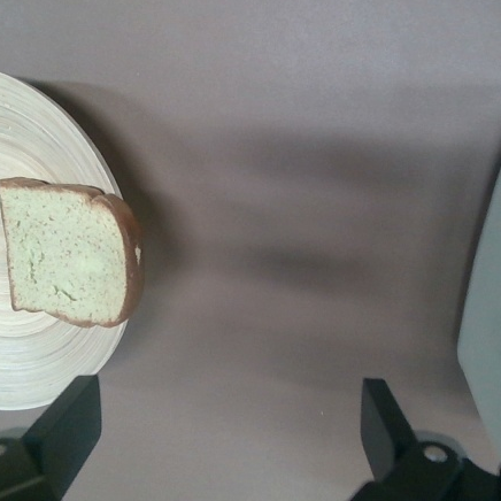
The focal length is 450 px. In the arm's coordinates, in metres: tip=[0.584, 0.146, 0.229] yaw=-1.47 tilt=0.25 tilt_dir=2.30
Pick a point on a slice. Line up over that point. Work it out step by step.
Slice: pixel (67, 254)
Spot straight below the gripper: (303, 229)
Gap right in the image ~ -0.198 m
Gap up in the image ~ -0.019 m
Image right, in the arm's axes = (cos(yaw), sin(yaw)) = (cos(-1.47), sin(-1.47)) = (0.101, -0.995)
Image up, in the arm's axes = (-sin(yaw), cos(yaw)) = (0.995, 0.101)
Move = gap right * image right + gap up * image up = -0.198 * (0.101, -0.995) + (-0.019) * (0.995, 0.101) = (-0.039, 0.195) m
New position = tip + move = (0.584, 0.146) + (-0.039, 0.195) = (0.545, 0.341) m
Distance to move = sqrt((-0.039)**2 + 0.195**2) = 0.199 m
Lined up already (within 0.02 m)? 0.199 >= 0.02, so no
